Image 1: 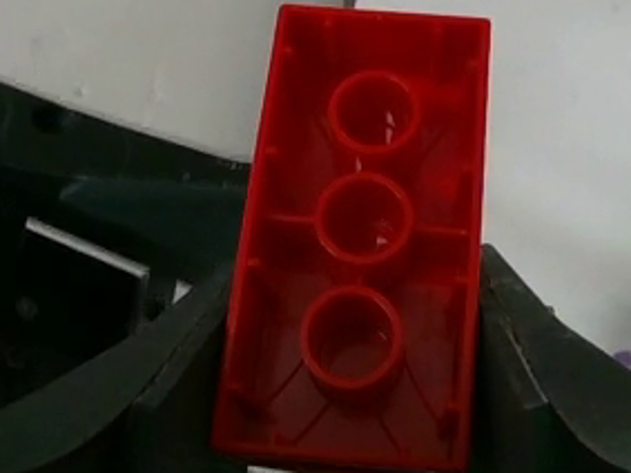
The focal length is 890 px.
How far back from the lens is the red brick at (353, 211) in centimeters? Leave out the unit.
12.2
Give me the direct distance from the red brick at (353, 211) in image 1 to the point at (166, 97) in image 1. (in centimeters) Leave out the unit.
61.2
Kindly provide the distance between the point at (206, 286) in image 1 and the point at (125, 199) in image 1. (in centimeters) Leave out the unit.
6.3
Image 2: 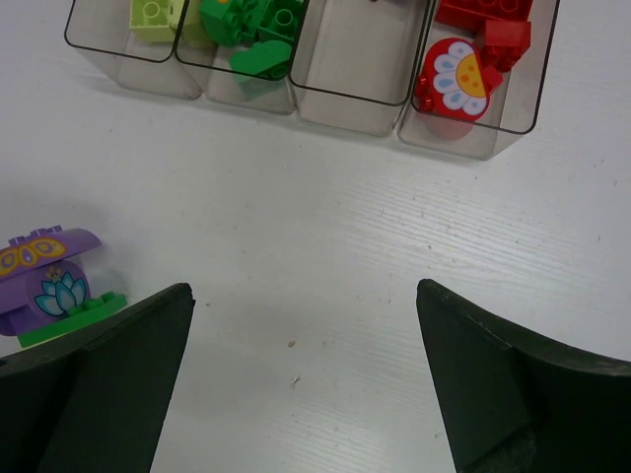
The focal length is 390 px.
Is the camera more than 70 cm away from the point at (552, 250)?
No
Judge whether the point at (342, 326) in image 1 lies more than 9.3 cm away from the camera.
Yes
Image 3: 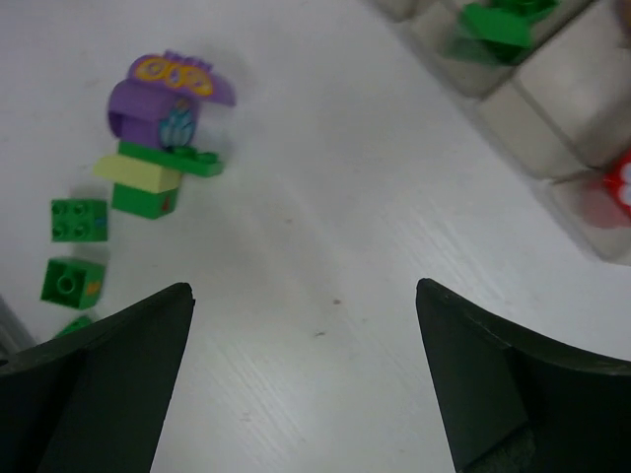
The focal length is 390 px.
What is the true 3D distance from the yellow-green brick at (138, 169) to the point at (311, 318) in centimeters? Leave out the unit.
15.9
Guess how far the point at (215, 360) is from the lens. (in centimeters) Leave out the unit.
29.5
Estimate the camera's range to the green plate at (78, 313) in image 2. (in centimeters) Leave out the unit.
26.1
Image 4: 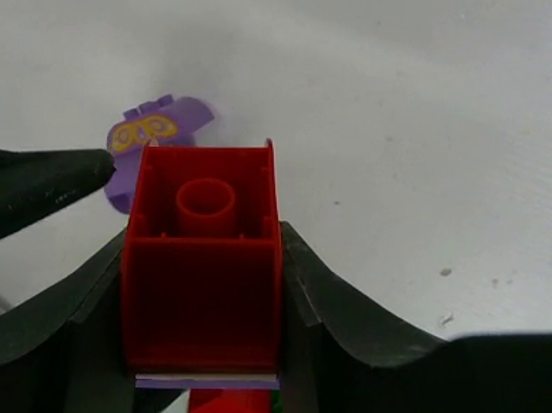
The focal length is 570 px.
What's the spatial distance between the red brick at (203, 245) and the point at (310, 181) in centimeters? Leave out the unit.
22.7
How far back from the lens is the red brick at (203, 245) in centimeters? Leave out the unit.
11.8
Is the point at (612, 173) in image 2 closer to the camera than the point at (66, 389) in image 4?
No
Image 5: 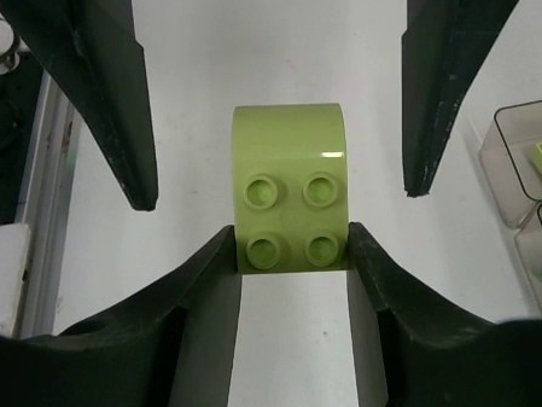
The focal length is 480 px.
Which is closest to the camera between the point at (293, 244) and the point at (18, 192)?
point at (293, 244)
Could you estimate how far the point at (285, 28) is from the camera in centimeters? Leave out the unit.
48.2
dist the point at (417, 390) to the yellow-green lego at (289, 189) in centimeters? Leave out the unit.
8.9
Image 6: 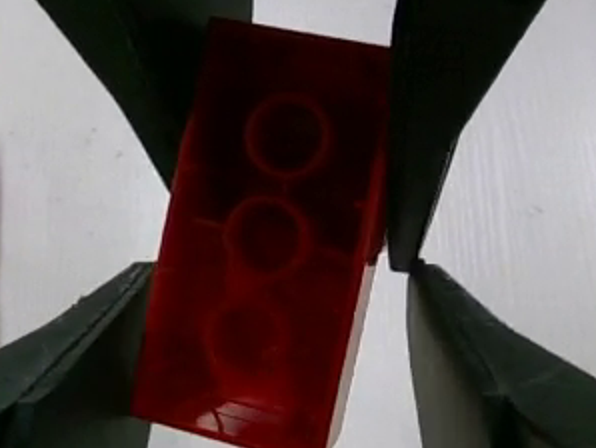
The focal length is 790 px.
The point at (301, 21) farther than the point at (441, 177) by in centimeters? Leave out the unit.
30.1
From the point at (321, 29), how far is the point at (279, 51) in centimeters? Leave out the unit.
30.9
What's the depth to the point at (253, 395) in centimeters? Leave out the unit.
12.3
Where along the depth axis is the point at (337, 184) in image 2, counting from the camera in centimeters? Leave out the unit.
30.0
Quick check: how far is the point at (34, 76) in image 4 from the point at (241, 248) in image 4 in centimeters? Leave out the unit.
37.0
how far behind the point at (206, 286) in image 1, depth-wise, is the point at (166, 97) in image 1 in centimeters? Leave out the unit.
58.6
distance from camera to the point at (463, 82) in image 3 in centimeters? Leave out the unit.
28.2
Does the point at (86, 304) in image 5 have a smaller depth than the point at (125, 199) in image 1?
No
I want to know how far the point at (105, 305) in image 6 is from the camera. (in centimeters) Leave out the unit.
12.1
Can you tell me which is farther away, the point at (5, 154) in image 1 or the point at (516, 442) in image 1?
point at (5, 154) in image 1
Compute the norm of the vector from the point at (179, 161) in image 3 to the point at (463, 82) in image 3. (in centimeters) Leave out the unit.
20.8
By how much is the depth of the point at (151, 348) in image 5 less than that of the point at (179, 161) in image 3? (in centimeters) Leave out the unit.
18.6
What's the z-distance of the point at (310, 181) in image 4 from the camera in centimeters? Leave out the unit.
34.0
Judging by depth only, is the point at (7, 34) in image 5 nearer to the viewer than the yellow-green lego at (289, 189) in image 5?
No
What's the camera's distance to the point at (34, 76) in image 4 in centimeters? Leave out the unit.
42.1
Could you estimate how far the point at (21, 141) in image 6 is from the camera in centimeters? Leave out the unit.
42.6
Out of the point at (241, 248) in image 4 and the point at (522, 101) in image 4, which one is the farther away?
point at (522, 101) in image 4
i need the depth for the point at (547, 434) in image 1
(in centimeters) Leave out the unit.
7.2
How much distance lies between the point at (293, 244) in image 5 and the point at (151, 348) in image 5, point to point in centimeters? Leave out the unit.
7.3
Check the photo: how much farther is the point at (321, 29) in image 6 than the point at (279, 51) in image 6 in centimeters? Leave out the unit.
29.9
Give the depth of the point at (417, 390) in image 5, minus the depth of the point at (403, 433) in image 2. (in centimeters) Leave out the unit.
-23.2
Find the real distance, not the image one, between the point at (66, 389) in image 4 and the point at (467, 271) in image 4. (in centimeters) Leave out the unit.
27.2
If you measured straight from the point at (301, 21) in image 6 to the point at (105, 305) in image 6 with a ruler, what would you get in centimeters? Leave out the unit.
32.8
